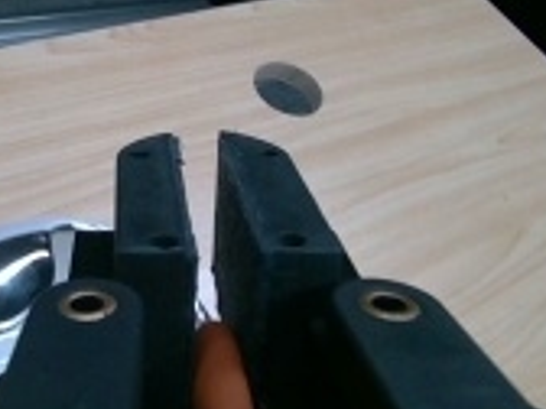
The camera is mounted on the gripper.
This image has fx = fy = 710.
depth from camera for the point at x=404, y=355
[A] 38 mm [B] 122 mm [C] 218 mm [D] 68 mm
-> D
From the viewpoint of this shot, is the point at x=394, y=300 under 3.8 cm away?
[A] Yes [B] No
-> B
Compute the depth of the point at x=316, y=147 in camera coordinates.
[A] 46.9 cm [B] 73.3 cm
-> A
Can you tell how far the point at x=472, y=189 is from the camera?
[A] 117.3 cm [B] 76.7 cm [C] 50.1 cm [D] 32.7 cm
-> C
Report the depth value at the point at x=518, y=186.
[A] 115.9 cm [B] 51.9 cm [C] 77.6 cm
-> B
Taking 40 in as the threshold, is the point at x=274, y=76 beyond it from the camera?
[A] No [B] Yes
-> A
